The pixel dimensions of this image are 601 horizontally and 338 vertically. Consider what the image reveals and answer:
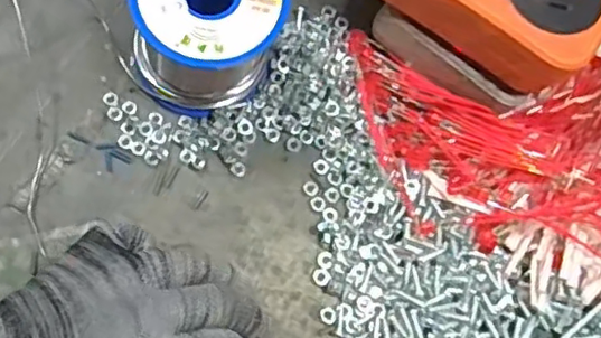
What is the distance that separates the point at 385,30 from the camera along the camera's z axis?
0.332m

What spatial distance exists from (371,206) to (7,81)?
0.185 meters

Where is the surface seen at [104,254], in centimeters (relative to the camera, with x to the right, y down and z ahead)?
(-7.6, 3.3, 25.8)

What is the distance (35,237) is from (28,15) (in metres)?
0.113

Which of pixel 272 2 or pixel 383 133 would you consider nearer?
pixel 272 2

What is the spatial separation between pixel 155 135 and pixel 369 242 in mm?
110

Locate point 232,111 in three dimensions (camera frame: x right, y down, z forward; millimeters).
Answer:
(-33, -28, 322)

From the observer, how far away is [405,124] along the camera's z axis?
1.079ft

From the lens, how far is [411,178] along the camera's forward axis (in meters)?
0.324

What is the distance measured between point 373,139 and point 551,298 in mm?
103

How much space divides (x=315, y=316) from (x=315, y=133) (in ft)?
0.274

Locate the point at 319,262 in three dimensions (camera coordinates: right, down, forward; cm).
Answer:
(0.8, 4.2, 31.3)

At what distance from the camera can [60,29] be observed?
32.5 centimetres

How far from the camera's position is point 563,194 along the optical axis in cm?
32.3

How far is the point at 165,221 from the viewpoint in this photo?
30.9 centimetres

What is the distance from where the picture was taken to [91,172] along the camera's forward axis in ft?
1.006

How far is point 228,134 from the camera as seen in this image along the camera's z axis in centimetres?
32.1

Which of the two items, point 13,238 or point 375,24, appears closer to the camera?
point 13,238

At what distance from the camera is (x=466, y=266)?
319mm

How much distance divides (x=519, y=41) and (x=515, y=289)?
0.365 ft
